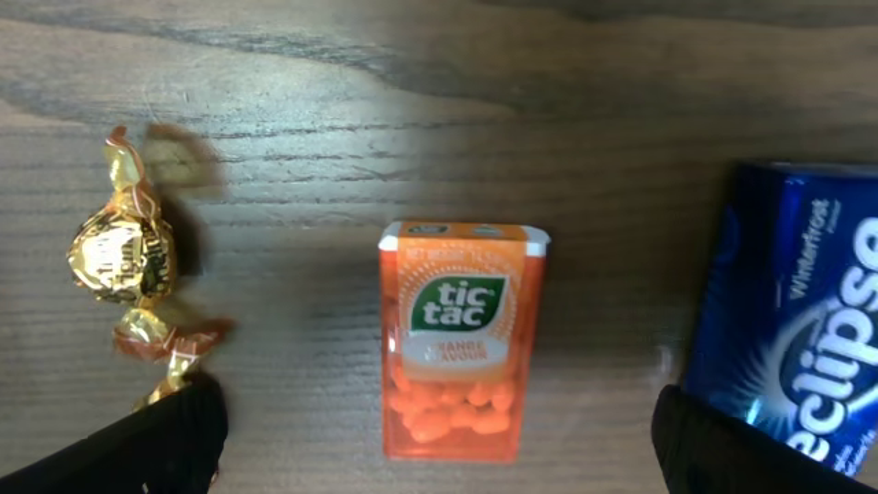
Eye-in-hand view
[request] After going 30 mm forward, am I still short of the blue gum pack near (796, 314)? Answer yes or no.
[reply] no
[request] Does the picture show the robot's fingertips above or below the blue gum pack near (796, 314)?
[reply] below
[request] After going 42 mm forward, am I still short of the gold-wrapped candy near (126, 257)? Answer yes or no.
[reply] no
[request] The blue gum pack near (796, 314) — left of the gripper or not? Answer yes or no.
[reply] no
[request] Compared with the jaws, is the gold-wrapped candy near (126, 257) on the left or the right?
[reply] left
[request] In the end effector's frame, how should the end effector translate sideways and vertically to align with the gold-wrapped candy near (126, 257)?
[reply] left by 73 mm; up by 27 mm
